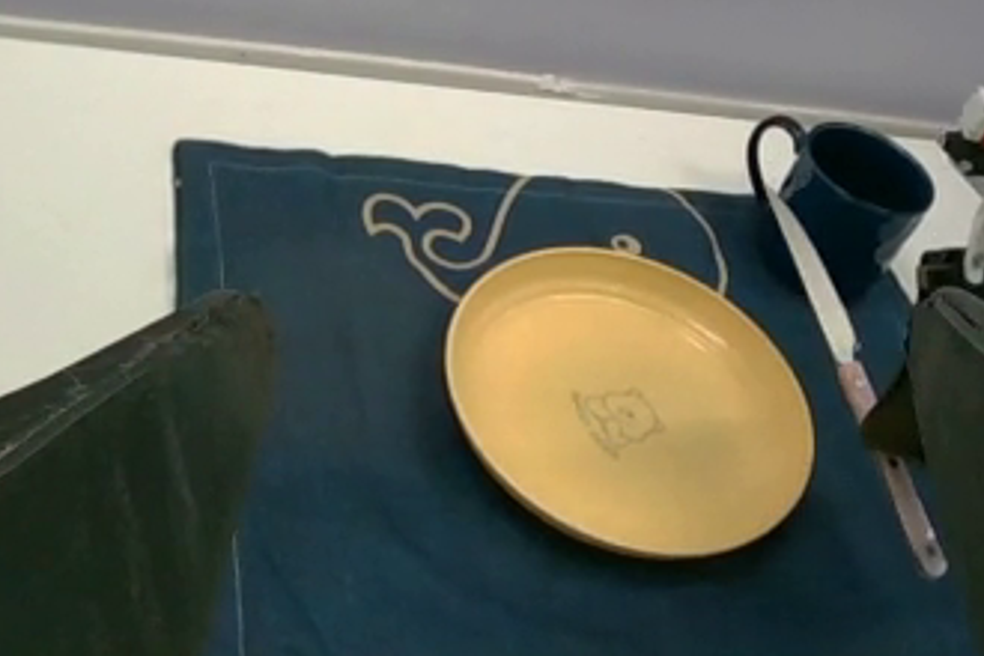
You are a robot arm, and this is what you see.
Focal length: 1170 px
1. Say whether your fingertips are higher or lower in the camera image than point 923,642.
Higher
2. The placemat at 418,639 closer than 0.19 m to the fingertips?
No
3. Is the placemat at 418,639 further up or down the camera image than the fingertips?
Down
